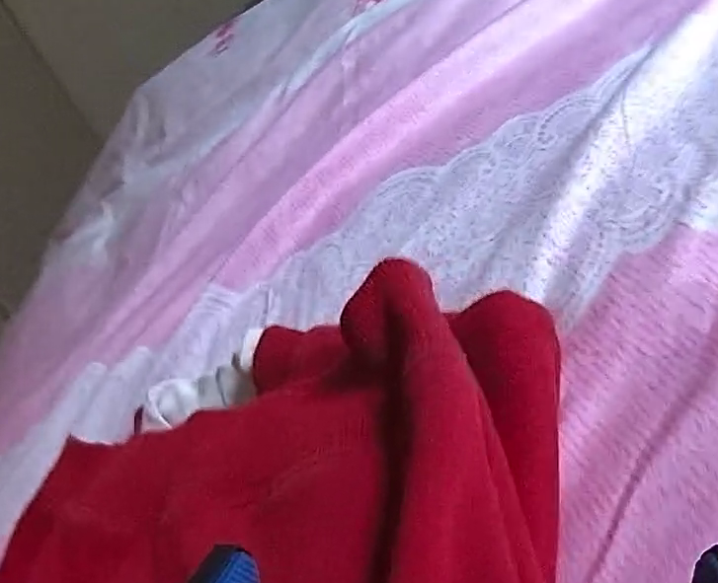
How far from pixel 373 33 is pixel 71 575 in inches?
17.95

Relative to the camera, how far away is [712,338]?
156mm

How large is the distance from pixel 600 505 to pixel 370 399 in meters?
0.08

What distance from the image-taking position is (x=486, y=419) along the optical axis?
15.7cm

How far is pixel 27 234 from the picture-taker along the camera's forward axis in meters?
1.93

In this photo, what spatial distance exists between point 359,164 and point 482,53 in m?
0.11

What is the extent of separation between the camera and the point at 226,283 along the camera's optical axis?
378mm

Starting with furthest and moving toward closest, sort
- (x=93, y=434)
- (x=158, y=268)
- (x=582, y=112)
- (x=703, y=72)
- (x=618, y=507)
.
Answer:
1. (x=158, y=268)
2. (x=93, y=434)
3. (x=582, y=112)
4. (x=703, y=72)
5. (x=618, y=507)

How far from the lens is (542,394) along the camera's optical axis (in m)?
0.17

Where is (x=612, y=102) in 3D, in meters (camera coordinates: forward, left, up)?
(0.238, -0.105, 0.085)

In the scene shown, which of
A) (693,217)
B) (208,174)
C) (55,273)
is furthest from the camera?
(55,273)

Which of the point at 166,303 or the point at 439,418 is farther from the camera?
the point at 166,303

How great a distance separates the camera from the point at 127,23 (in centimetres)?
213.9

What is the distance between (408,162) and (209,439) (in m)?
0.18

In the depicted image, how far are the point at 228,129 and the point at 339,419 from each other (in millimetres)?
499

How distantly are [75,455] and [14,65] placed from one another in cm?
239.8

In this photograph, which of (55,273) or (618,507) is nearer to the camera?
(618,507)

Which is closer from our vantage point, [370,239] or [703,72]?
[703,72]

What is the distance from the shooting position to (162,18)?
2116mm

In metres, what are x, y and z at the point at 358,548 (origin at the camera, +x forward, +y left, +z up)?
(0.156, 0.002, -0.070)

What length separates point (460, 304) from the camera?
0.783 feet

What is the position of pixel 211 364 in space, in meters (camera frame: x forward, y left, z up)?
(0.360, 0.090, -0.042)

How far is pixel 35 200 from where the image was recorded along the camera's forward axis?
79.26 inches
